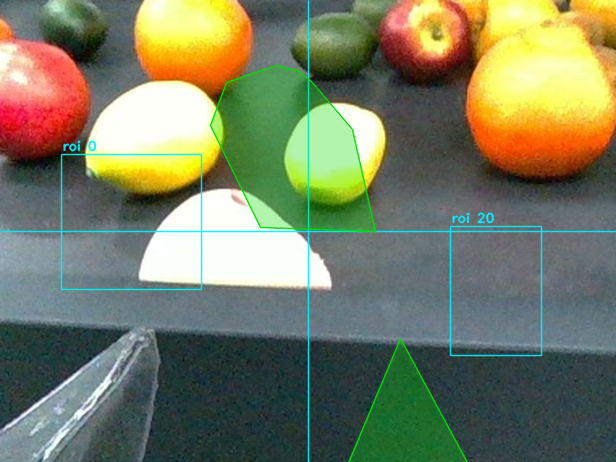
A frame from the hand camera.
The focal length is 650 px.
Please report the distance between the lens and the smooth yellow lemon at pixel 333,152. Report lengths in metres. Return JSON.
{"result_m": 0.381}
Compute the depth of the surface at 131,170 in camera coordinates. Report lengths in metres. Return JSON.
{"result_m": 0.395}
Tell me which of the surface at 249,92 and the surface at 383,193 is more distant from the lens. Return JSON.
{"result": "surface at 249,92"}
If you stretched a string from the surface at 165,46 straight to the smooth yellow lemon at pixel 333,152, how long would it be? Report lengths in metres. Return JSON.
{"result_m": 0.216}
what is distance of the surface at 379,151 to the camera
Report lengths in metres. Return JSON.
{"result_m": 0.402}
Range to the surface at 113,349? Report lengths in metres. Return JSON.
{"result_m": 0.093}
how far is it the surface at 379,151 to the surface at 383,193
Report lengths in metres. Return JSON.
{"result_m": 0.028}
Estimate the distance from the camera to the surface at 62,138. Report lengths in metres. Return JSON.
{"result_m": 0.454}
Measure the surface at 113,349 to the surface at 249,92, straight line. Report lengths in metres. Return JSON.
{"result_m": 0.501}
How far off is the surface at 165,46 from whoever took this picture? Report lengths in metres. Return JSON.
{"result_m": 0.521}
